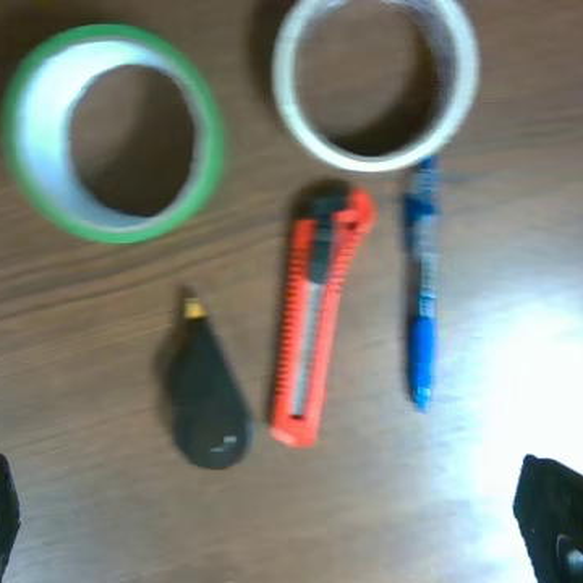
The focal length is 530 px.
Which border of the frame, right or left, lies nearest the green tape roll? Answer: left
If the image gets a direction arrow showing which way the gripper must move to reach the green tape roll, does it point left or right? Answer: left
